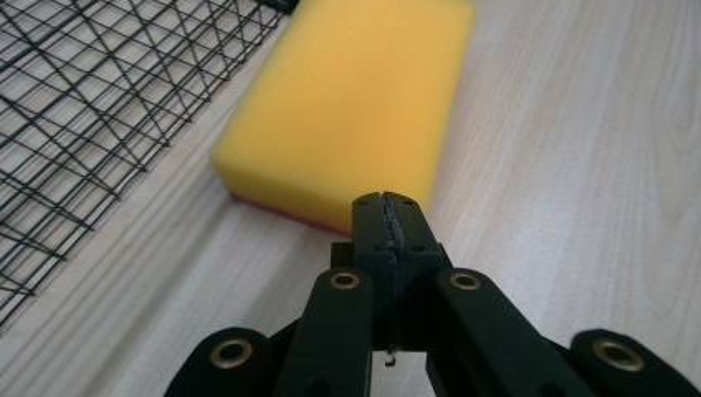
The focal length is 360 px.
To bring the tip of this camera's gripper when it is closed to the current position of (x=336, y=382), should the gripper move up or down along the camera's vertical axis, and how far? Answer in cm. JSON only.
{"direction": "down", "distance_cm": 1.7}

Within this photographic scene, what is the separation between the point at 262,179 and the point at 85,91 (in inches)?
3.97

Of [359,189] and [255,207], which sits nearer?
[359,189]

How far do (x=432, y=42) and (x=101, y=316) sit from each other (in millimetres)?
153

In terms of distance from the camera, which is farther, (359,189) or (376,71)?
(376,71)

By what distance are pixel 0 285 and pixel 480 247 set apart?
0.167 m

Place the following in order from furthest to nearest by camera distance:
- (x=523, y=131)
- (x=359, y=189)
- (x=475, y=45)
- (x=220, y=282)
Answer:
(x=475, y=45), (x=523, y=131), (x=220, y=282), (x=359, y=189)

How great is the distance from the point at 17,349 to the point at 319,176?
0.110m

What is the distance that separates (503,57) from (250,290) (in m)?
0.161

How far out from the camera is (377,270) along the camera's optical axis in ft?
0.247

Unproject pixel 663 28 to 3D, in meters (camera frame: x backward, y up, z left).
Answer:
(-0.196, 0.093, -0.172)

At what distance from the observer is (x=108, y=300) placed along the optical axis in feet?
0.393

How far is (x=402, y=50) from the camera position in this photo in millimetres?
136

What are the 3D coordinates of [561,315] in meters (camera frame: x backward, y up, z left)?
(-0.129, -0.042, -0.076)

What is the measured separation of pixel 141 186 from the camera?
0.137 m

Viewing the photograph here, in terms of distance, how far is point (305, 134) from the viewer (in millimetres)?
117

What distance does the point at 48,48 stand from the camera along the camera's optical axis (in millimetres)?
160

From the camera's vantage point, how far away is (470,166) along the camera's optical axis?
0.151 meters

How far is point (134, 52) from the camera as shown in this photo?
0.533 ft

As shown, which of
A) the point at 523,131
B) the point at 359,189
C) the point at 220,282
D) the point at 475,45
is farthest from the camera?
the point at 475,45

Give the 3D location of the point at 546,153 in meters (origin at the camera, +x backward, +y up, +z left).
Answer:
(-0.157, 0.020, -0.086)

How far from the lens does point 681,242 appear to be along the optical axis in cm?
14.5

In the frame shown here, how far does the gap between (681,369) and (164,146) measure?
0.682ft

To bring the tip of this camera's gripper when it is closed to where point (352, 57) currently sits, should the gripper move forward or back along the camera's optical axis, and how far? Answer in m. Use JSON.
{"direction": "forward", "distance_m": 0.018}

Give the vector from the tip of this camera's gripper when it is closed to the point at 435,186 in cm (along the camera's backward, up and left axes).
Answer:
(-3.3, 1.3, -2.5)

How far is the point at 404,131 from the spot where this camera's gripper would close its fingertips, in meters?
0.033

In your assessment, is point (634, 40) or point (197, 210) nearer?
point (197, 210)
